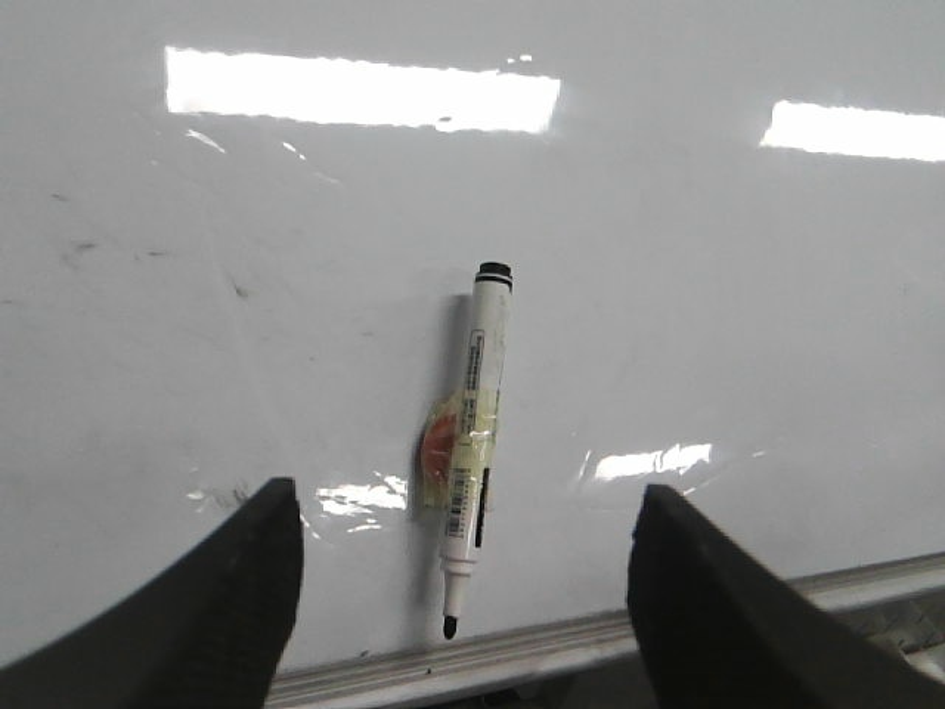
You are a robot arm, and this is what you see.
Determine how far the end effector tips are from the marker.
153 mm.
